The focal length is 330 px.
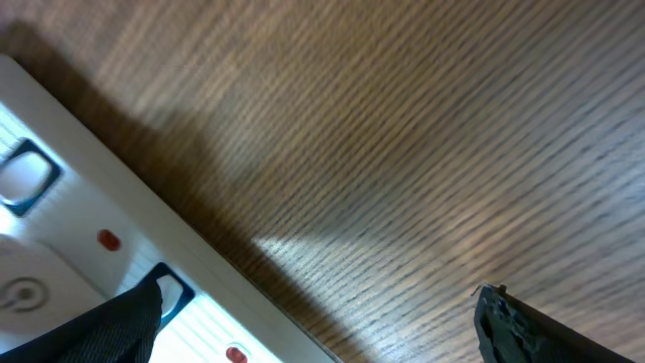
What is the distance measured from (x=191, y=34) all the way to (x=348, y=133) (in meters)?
0.054

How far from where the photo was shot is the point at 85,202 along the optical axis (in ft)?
0.319

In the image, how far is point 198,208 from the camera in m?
0.112

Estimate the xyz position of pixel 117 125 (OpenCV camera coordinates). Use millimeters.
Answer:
(-68, -18, 109)

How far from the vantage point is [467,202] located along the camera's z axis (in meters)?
0.094

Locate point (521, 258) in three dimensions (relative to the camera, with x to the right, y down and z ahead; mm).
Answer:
(60, 23, 96)

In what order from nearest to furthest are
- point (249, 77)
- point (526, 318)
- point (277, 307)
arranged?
point (526, 318), point (249, 77), point (277, 307)

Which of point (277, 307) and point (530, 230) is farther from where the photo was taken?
point (277, 307)

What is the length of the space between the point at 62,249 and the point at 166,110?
0.172 ft

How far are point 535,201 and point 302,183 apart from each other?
0.067m

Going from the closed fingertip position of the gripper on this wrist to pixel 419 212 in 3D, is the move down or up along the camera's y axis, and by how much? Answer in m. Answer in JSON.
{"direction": "up", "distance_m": 0.025}

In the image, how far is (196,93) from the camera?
100 mm

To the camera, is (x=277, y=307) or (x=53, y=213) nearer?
(x=53, y=213)

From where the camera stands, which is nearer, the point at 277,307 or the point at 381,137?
the point at 381,137

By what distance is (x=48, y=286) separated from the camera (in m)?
0.083

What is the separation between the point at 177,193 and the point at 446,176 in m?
0.087

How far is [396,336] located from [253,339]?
49 mm

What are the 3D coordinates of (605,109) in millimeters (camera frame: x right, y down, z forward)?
(71, -18, 80)

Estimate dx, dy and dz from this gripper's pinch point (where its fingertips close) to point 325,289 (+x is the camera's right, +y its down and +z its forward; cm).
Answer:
(0.2, 0.3, 1.8)

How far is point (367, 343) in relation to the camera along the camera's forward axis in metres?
0.116

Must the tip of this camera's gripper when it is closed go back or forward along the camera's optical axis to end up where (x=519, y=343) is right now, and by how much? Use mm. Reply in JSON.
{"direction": "back", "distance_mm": 19}

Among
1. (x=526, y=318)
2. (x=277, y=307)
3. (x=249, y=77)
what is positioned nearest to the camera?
(x=526, y=318)

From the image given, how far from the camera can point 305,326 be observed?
119mm

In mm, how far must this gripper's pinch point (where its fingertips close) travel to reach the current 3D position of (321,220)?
24

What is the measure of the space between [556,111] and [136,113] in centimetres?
12.3

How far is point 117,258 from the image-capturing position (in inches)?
3.90

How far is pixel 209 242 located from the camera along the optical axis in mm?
116
